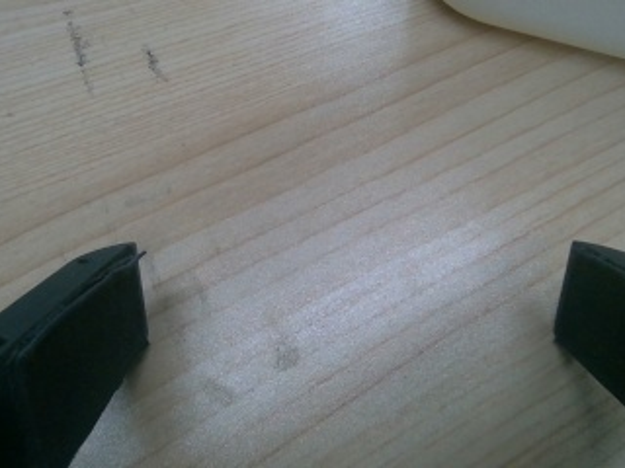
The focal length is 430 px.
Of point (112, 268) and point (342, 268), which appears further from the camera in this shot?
point (342, 268)

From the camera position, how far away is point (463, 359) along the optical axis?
96mm

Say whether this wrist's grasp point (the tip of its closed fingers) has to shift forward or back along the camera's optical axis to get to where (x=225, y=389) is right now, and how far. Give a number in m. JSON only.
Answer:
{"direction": "back", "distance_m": 0.020}

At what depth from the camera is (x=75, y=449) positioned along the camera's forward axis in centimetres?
6.3

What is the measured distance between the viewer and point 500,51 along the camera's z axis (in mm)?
138

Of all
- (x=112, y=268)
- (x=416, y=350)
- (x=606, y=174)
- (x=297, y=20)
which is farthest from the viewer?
(x=297, y=20)

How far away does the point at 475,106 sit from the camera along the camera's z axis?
0.420 feet

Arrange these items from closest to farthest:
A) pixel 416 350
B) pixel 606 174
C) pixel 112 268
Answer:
pixel 112 268, pixel 416 350, pixel 606 174

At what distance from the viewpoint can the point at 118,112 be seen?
12.6 centimetres

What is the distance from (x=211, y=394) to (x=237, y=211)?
0.046 meters

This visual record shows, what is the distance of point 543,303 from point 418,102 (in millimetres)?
67

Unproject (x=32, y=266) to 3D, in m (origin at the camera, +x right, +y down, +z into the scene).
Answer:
(-0.070, 0.008, 0.104)

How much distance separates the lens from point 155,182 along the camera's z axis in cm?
11.5

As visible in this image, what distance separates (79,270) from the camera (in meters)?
0.071

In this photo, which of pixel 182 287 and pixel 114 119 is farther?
pixel 114 119

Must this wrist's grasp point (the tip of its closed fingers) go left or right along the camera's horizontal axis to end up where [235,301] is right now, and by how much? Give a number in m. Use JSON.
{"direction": "left", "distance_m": 0.026}

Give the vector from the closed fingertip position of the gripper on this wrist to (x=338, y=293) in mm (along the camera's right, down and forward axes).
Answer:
(-1, 7, -11)

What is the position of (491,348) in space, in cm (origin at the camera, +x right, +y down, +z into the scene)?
(4.1, 2.6, 9.7)

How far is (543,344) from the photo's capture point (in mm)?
98

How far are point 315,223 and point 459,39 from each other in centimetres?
8.4

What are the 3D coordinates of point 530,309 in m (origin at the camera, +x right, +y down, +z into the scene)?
(0.052, 0.018, 0.101)

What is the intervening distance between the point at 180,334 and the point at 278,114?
0.225 ft

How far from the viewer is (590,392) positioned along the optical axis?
0.307ft

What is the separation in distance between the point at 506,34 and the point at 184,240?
12.4 cm

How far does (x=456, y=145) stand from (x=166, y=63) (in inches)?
3.68

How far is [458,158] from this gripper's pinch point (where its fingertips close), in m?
0.044

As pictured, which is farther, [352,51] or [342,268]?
[352,51]
